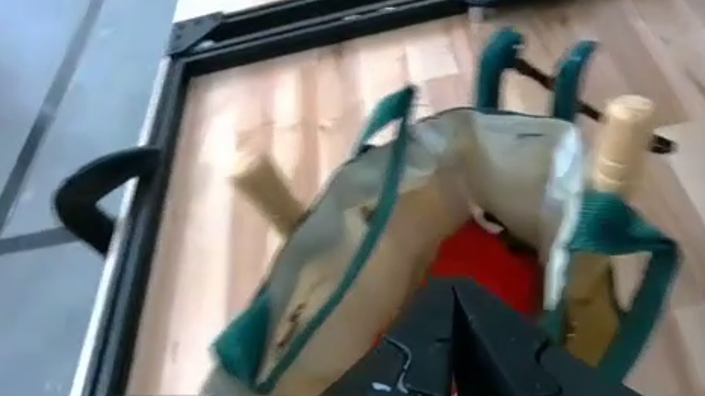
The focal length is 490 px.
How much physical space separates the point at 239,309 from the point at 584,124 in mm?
305

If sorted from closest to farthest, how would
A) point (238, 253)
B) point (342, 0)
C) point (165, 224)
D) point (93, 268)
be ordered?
point (238, 253), point (165, 224), point (342, 0), point (93, 268)

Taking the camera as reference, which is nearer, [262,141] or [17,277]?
[262,141]

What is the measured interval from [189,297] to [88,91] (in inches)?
83.78

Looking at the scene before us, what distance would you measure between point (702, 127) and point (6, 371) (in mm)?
1700

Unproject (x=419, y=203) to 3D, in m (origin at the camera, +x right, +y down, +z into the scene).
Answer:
(0.035, 0.003, 0.253)

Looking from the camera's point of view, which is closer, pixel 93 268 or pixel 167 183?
pixel 167 183

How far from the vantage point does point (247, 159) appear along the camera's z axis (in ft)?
0.668

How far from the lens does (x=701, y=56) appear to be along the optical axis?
38.9cm

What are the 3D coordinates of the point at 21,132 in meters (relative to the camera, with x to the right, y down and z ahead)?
(-1.320, -0.260, 2.133)

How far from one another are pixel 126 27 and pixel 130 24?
0.027 meters

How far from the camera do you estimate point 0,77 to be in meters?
2.464

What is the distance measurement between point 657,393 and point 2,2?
11.944 ft

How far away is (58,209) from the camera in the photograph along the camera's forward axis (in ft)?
1.418

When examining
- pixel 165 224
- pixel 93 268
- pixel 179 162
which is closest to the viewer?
pixel 165 224

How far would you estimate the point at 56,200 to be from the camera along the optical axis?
0.428 metres

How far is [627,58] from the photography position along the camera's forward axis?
0.410m

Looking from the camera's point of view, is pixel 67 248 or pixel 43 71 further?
pixel 43 71

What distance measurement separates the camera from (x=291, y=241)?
0.722 feet

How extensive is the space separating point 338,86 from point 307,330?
31.8 centimetres

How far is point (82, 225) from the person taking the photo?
0.444 m

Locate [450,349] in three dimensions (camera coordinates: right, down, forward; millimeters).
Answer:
(15, 23, 72)

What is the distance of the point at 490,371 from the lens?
0.224 feet
